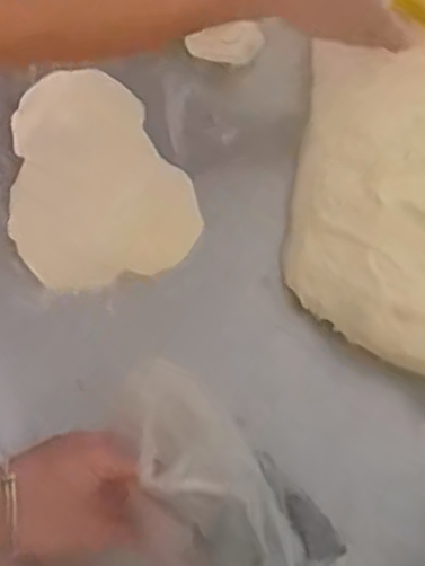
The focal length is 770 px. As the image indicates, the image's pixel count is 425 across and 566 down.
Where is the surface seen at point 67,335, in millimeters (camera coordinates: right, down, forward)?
(-127, 45, 664)

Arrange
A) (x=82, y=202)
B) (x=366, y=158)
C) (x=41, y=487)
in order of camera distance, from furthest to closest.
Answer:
(x=82, y=202), (x=366, y=158), (x=41, y=487)

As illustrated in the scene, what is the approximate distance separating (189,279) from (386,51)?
25.1 centimetres

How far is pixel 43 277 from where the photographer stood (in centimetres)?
67.6

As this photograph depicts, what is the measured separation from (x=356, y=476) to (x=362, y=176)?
26.8 cm

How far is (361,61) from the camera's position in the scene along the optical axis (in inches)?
25.42

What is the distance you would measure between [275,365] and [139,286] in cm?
14.1

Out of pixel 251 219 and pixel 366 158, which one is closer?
pixel 366 158

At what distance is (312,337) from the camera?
705 mm

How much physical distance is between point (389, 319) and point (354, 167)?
126 millimetres

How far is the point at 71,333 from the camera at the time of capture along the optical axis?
2.178ft

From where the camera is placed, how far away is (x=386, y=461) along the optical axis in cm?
70.0

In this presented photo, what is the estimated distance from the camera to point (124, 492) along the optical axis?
0.516 meters

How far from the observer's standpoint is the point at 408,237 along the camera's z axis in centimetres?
62.6

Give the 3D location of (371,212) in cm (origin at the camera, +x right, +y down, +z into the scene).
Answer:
(12.8, -5.8, 63.2)

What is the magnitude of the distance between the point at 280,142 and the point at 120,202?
16.3cm

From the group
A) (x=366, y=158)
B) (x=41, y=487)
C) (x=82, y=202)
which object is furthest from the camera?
(x=82, y=202)

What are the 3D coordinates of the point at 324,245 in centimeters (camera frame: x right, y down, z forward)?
(9.3, -3.3, 65.2)

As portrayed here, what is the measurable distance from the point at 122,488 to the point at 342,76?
0.385 meters

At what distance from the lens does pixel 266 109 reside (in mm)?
741

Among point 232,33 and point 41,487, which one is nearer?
point 41,487

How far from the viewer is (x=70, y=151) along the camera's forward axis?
2.268 feet
